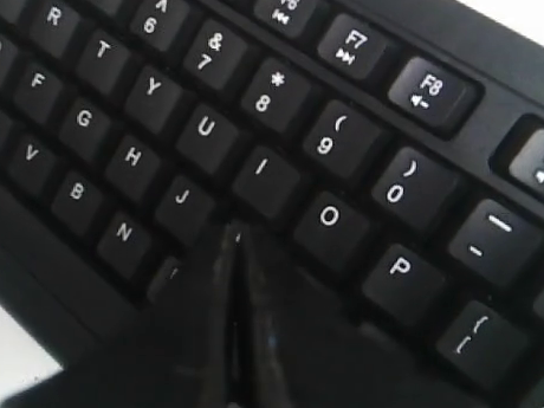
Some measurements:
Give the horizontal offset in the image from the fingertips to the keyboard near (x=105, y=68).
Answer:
35mm left
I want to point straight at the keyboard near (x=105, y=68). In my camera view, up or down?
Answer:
Up
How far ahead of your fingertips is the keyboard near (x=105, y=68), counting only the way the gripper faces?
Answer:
57mm
